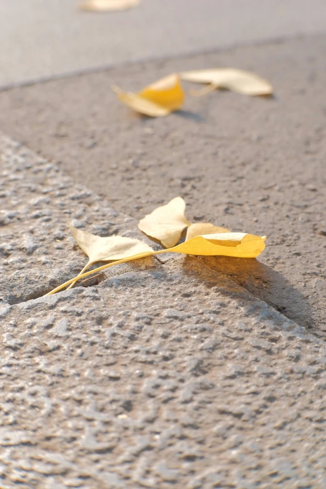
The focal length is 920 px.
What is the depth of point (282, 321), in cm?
33.8
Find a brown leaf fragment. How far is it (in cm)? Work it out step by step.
Location: (230, 80)
Edge pixels: (180, 73), (272, 87)
Size in the image = sqrt((272 - 180)^2 + (87 - 73)^2) = 93 px
True size ≈ 5.7 cm
Depth = focal length * true size / size in the image = 920 * 5.7 / 93 = 56.4 cm
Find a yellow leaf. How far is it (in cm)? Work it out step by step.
Location: (195, 248)
Edge pixels: (45, 295), (265, 237)
Size in the image = sqrt((265 - 45)^2 + (295 - 237)^2) = 228 px
True size ≈ 8.8 cm
Depth = focal length * true size / size in the image = 920 * 8.8 / 228 = 35.5 cm
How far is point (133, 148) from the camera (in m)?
0.470
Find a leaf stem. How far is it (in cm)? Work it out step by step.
Location: (106, 266)
Edge pixels: (45, 294), (170, 248)
Size in the image = sqrt((170 - 45)^2 + (294 - 248)^2) = 133 px
True size ≈ 5.1 cm
Depth = focal length * true size / size in the image = 920 * 5.1 / 133 = 35.3 cm
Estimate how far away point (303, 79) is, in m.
0.588
